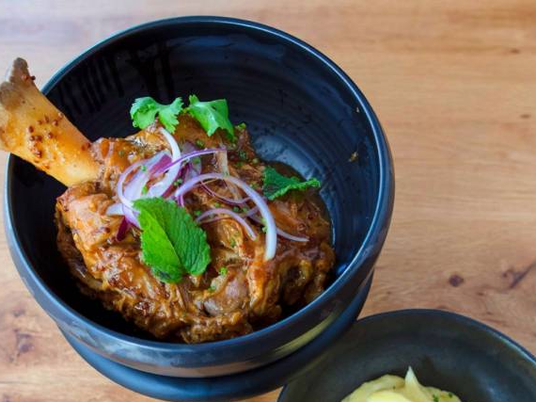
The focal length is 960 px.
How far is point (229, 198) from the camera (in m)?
0.423
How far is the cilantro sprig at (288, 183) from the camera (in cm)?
43.5
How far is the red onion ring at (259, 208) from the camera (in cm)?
42.0
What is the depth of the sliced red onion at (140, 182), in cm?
42.1
